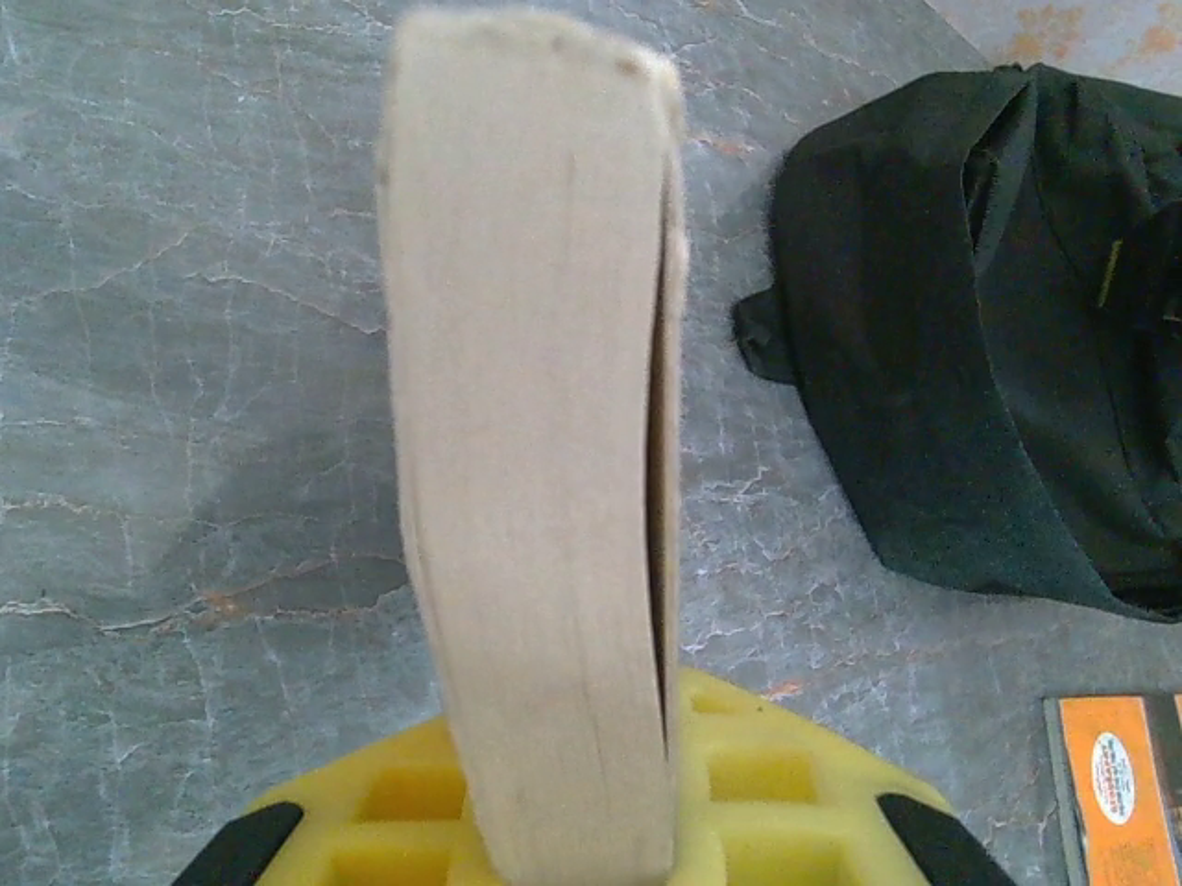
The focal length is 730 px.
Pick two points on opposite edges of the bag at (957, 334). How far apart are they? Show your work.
Real span ≈ 24.3 cm
Opposite edges: (957, 74), (957, 587)
Span in pixels = 587 − 74 = 513 px
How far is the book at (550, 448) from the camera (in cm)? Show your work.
Real span ≈ 1.8 cm
Opposite edges: (396, 448), (676, 448)
Span in pixels = 676 − 396 = 280 px
Distance from the camera = focal length × real span / span in pixels = 730 × 1.8 / 280 = 4.7 cm
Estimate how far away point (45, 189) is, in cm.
20.5
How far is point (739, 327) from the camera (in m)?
0.346
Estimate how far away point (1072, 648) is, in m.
0.452
